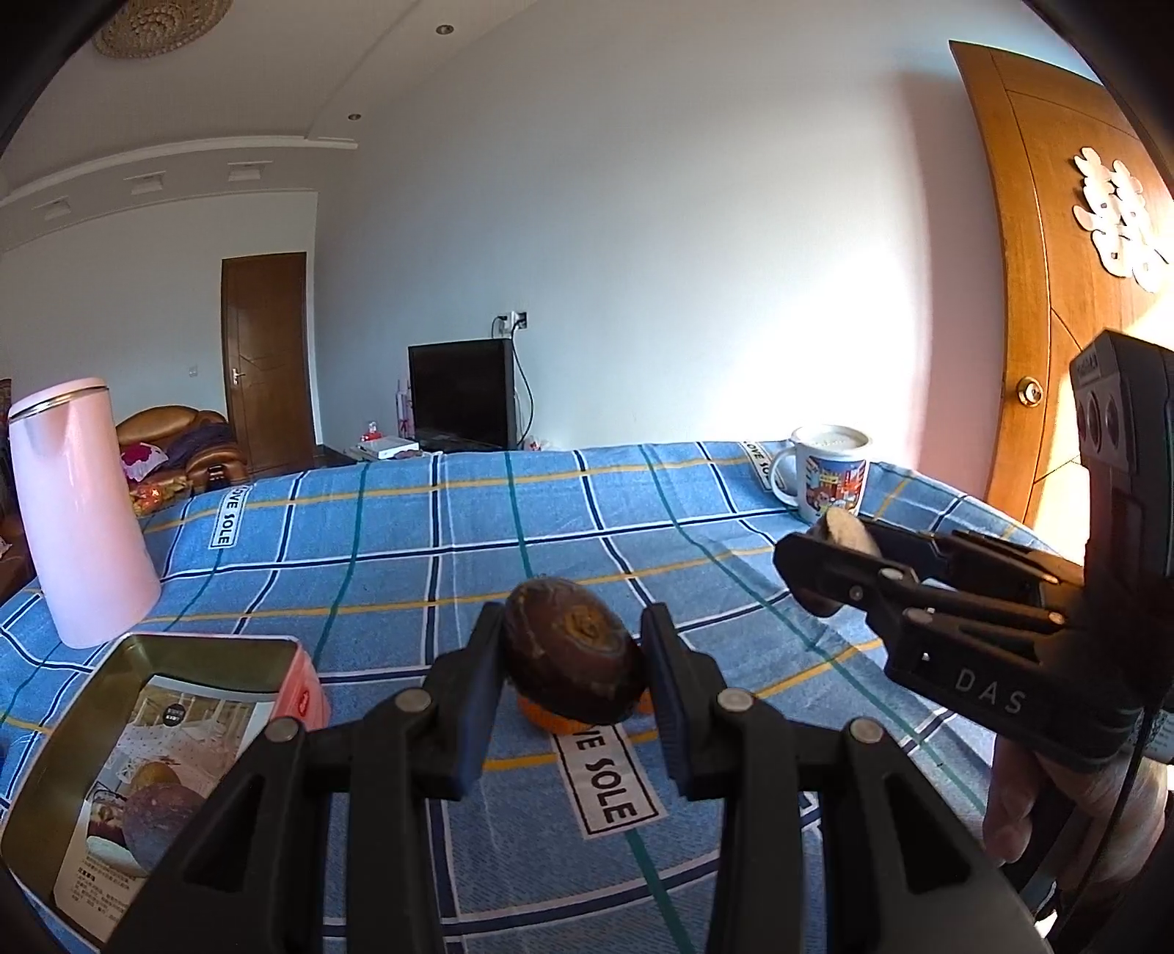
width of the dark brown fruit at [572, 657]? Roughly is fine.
4 centimetres

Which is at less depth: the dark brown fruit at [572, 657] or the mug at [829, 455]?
the dark brown fruit

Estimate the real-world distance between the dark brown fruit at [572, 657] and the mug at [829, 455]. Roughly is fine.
41 centimetres

